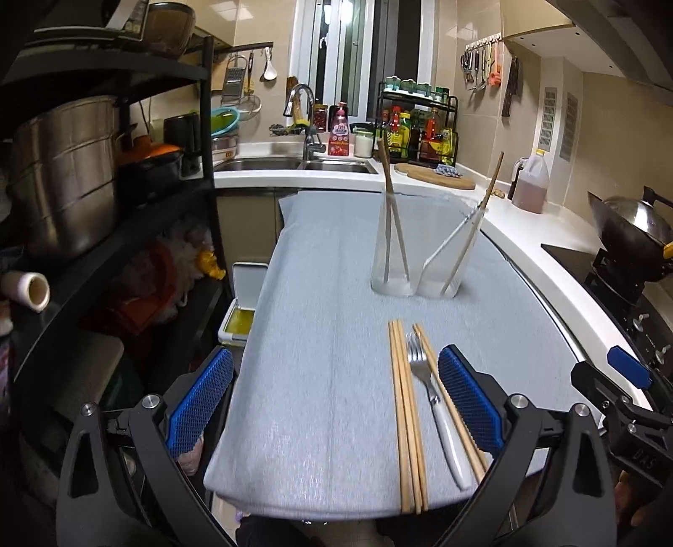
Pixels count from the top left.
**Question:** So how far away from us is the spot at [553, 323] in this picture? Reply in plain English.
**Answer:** Depth: 335 mm.

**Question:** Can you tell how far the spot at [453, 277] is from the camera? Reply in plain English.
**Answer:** Around 374 mm.

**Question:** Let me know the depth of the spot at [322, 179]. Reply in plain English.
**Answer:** Depth: 789 mm.

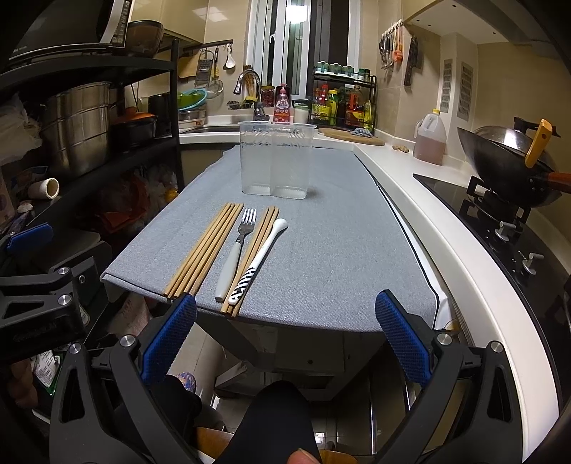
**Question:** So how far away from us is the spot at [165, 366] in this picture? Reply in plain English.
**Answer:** Depth: 68 mm.

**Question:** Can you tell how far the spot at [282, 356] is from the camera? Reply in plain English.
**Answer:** Around 500 mm.

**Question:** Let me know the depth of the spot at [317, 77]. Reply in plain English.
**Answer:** Depth: 1086 mm.

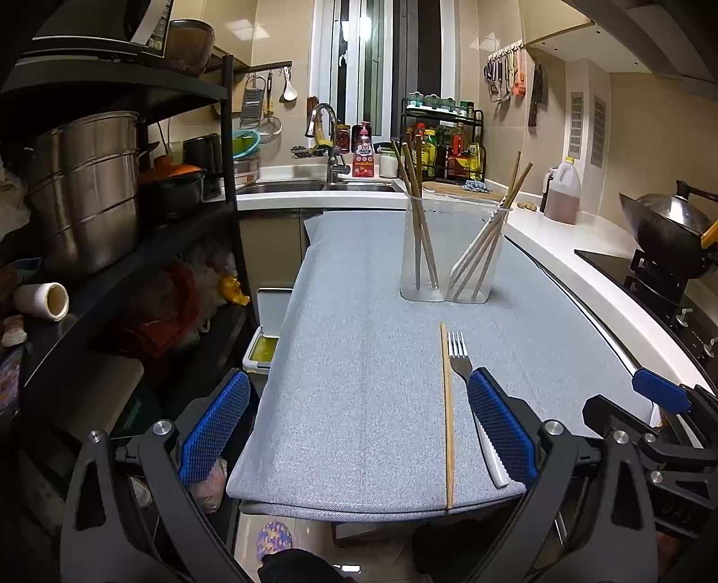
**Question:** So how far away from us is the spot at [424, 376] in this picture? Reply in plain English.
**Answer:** Depth: 279 mm.

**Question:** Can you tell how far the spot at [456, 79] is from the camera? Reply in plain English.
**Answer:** Around 1080 mm.

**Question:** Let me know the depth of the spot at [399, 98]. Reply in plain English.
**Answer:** Depth: 1200 mm.

